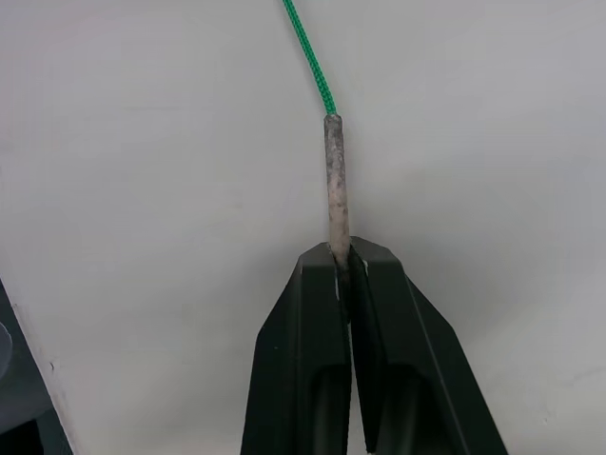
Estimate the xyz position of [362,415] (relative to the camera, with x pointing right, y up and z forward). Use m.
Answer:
(0.012, -0.038, 0.075)

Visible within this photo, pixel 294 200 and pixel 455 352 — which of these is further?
pixel 294 200

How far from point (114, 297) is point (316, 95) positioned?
0.268ft

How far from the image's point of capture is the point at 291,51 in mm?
113

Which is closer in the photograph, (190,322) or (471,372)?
(471,372)

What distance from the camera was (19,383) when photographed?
91 mm

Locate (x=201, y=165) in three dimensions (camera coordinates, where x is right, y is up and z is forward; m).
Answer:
(-0.030, 0.018, 0.108)

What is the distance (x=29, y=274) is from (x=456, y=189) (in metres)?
0.12

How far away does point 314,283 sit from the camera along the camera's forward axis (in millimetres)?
71

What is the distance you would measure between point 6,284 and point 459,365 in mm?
111

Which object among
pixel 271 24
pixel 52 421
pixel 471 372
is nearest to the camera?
pixel 471 372

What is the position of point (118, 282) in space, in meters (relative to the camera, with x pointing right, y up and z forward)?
(-0.051, -0.015, 0.103)

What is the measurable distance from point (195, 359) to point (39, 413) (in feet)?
0.13

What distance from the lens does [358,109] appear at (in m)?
0.11

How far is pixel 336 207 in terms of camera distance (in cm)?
9.2

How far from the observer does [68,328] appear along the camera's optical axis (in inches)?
4.05

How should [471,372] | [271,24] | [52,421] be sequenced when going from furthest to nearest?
[271,24] → [52,421] → [471,372]

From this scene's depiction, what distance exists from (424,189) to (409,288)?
0.05 metres

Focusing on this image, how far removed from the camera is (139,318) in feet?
0.33

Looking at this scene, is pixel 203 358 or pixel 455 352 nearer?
pixel 455 352

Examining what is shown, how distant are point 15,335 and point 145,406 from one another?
1.48 inches

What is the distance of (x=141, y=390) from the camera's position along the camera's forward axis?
0.323 feet

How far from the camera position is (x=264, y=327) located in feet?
0.23
